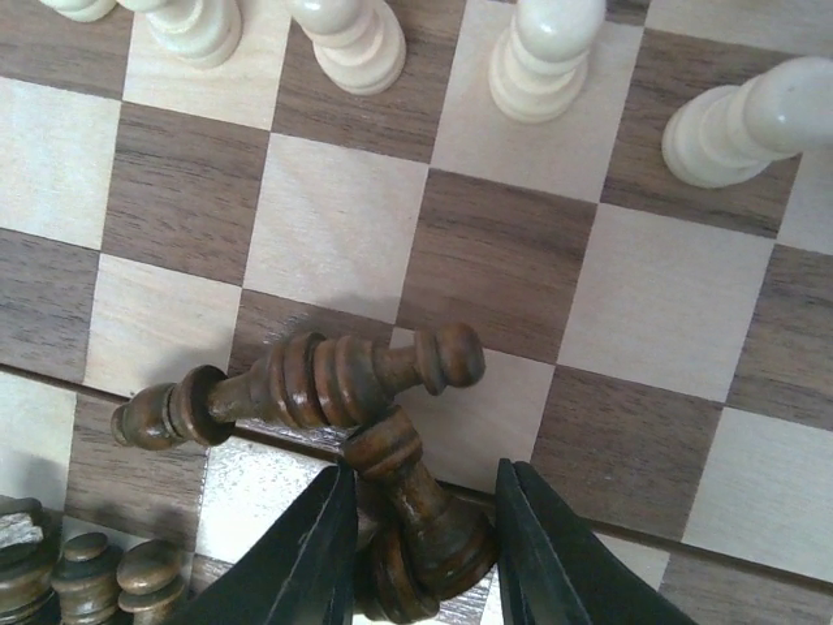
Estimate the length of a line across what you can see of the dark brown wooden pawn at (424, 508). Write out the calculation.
Physical span ≈ 3.2 cm
Opposite edges: (370, 426), (475, 583)
Apparent span = √((475 − 370)² + (583 − 426)²) = 189 px
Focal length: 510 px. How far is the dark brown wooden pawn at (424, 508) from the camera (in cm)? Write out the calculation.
Depth = focal length × physical span ÷ apparent span = 510 × 3.2 ÷ 189 = 8.6 cm
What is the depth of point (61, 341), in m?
0.105
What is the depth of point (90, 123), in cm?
9.8
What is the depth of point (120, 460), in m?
0.106
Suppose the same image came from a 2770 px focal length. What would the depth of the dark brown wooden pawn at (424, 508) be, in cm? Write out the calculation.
Depth = focal length × physical span ÷ apparent span = 2770 × 3.2 ÷ 189 = 46.9 cm
